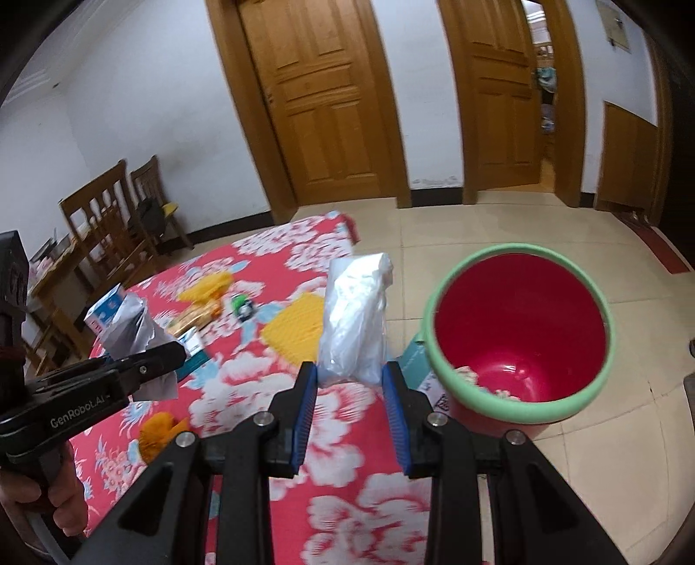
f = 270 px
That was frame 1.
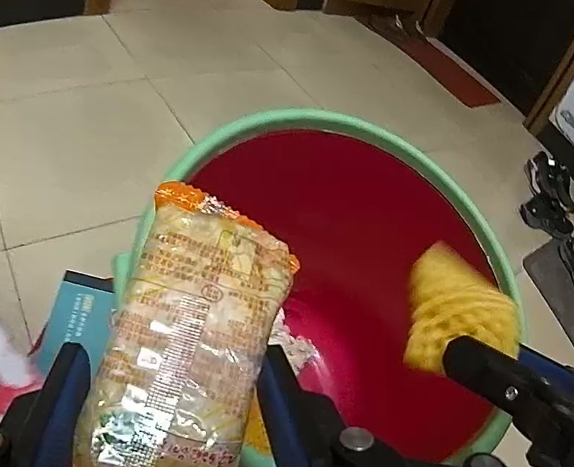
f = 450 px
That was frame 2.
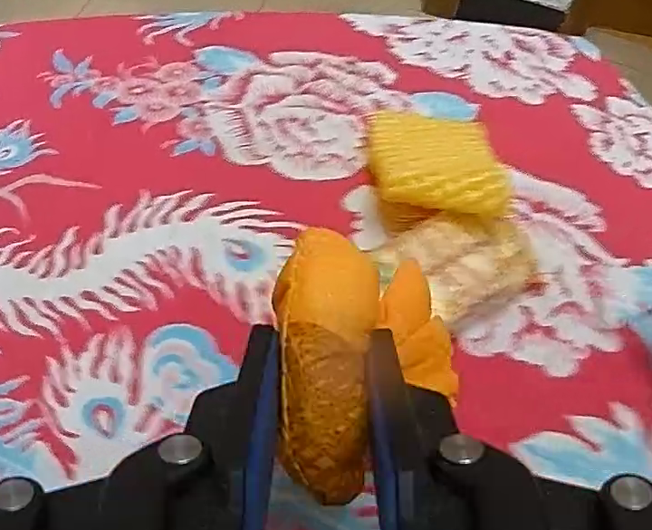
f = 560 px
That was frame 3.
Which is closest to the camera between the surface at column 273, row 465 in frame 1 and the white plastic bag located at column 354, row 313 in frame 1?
surface at column 273, row 465 in frame 1

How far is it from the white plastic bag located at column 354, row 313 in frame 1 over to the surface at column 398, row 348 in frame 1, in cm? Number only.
82.2

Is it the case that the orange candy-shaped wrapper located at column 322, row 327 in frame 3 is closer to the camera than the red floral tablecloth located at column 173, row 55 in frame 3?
yes

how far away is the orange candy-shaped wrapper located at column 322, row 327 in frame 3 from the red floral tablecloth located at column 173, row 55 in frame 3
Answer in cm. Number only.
24.1

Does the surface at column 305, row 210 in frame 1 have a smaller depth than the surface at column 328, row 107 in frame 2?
no

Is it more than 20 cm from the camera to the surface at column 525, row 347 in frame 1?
yes

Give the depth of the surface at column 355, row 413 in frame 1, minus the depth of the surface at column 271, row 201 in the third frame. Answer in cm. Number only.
-3.9

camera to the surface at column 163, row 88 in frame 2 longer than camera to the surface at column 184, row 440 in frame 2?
yes

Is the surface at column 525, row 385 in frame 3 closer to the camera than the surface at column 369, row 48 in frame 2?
yes

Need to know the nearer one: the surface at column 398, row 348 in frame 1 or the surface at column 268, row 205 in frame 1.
surface at column 398, row 348 in frame 1

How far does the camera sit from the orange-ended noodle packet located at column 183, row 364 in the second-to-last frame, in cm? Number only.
10.4

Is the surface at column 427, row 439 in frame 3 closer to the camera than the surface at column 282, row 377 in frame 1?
yes

